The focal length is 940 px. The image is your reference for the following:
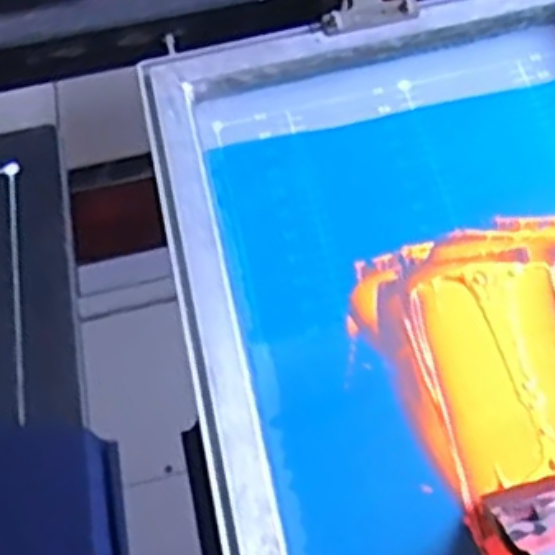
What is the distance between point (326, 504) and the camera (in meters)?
0.60

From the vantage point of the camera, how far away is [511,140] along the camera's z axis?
71.1 centimetres

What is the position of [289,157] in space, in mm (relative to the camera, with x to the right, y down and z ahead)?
(9, -95, 731)

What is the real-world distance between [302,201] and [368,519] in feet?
0.78

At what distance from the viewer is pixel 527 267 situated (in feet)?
2.17

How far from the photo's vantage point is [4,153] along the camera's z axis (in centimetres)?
76.9

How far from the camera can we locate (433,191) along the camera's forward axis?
70.3 cm

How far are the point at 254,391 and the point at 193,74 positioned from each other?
270mm

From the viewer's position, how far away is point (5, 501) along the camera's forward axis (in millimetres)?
630

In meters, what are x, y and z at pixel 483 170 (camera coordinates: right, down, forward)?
(0.158, -0.082, 0.706)

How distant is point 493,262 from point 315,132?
17.9cm

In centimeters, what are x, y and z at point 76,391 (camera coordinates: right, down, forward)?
(-13.2, 7.4, 65.3)

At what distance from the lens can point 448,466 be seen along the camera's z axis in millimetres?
603

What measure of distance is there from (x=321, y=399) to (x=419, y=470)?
0.257ft

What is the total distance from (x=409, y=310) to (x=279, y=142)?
178 millimetres

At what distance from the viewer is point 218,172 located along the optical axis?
0.73 metres

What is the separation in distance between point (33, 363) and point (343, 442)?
219mm

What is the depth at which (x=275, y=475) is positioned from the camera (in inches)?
24.04
